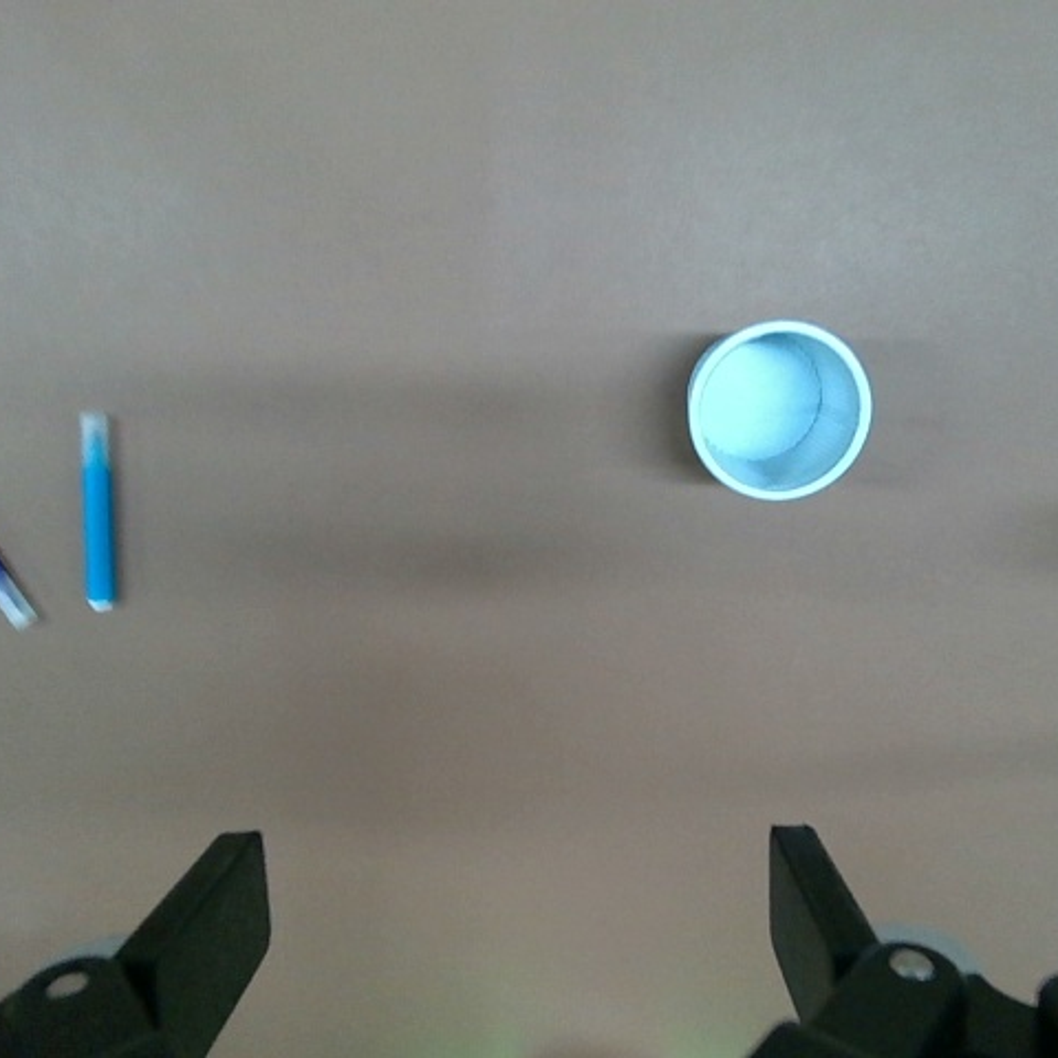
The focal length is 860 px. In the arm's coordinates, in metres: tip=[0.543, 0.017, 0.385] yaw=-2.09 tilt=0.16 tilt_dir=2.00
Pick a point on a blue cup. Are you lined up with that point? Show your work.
Blue cup: at (779, 391)
Spot straight below the gripper: (610, 475)
Error right in the image ≈ 0.101 m
Error up in the image ≈ 0.052 m
Image right, in the arm's axes = (cos(yaw), sin(yaw)) = (cos(-2.09), sin(-2.09)) = (-0.496, -0.868)
Image up, in the arm's axes = (-sin(yaw), cos(yaw)) = (0.868, -0.496)
Move = error right × image right + error up × image up = 0.101 × (-0.496, -0.868) + 0.052 × (0.868, -0.496) = (-0.005, -0.113) m
Target = tip + move = (0.543, 0.017) + (-0.005, -0.113) = (0.538, -0.096) m
Distance to move = √((-0.005)² + (-0.113)²) = 0.113 m
Lined up (within 0.02 m)? 0.113 ≥ 0.02, so no
